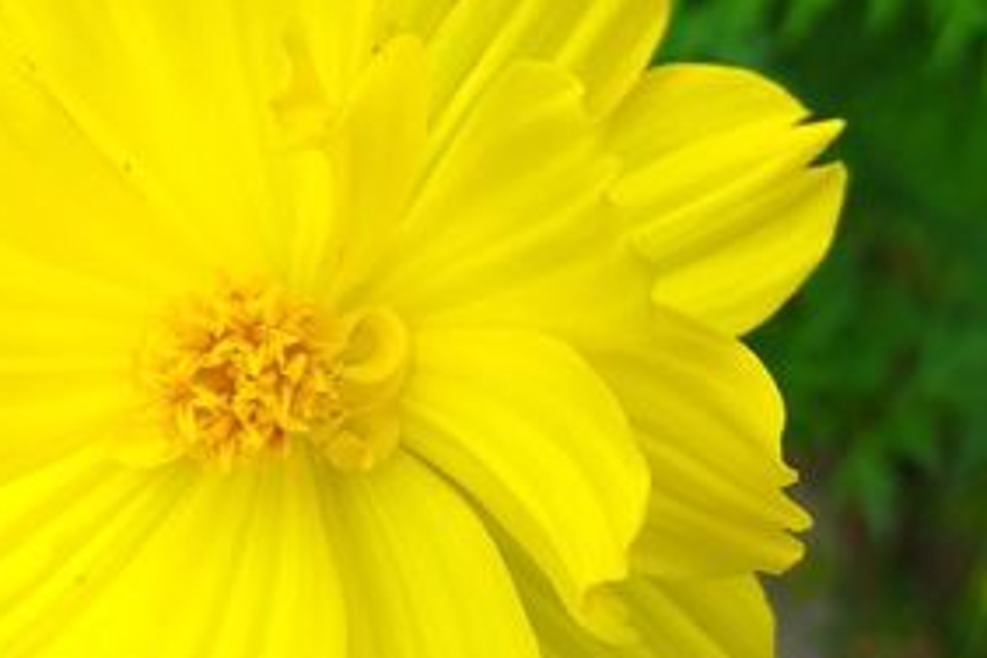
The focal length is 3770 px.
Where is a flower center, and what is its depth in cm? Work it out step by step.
Position in the image: (274, 376)
Opposite edges: (145, 372), (400, 383)
Span in the image = sqrt((400 - 145)^2 + (383 - 372)^2) = 255 px
Actual span: about 1.4 cm
Depth = focal length * actual span / span in the image = 3770 * 1.4 / 255 = 20.7 cm
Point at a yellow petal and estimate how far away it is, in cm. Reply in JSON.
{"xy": [96, 656], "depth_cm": 20.5}
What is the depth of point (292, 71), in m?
0.20
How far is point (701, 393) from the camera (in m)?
0.20
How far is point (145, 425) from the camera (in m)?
0.21
